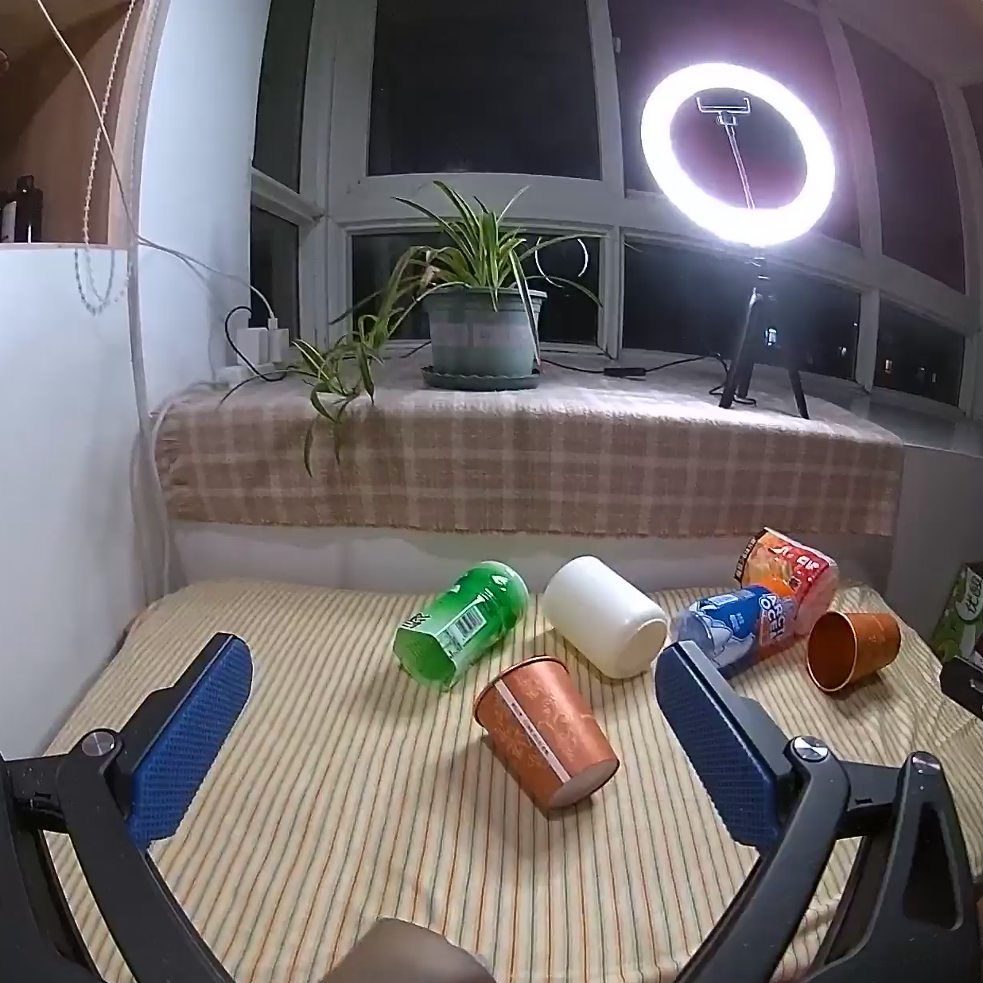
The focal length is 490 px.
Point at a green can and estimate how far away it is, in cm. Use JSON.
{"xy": [460, 631], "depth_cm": 36.4}
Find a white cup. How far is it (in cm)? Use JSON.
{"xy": [601, 627], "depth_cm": 36.2}
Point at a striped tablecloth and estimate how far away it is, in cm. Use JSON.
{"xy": [328, 795], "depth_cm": 26.9}
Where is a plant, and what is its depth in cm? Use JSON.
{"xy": [484, 254], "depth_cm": 49.5}
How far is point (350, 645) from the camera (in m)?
0.423
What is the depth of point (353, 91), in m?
0.891
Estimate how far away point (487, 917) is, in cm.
19.1
